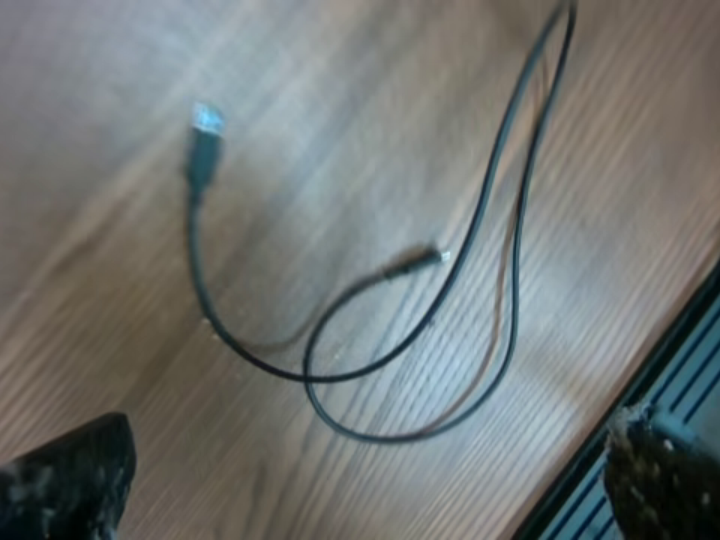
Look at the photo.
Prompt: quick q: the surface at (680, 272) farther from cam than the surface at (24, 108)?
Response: yes

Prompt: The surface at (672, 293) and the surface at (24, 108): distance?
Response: It comes to 16.7 inches.

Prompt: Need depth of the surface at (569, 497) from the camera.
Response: That's 13.8 inches.

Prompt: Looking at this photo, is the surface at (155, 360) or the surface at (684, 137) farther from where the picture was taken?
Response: The surface at (684, 137) is the farther one.

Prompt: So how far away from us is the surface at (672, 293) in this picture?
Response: Depth: 14.1 inches.

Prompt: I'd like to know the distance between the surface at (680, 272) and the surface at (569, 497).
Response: Roughly 7.4 inches.

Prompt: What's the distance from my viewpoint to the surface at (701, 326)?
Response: 13.7 inches, roughly.

